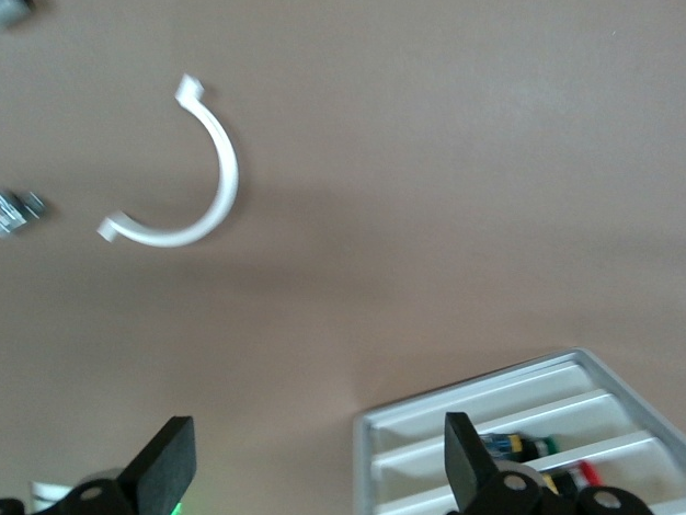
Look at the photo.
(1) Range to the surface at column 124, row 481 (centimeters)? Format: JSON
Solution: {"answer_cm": 11.4}
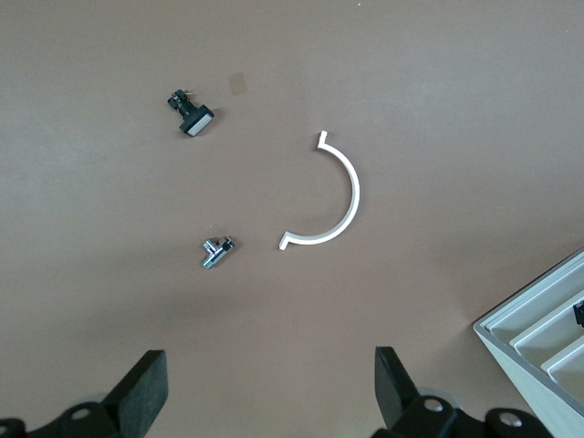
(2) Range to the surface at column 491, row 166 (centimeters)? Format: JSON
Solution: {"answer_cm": 56.7}
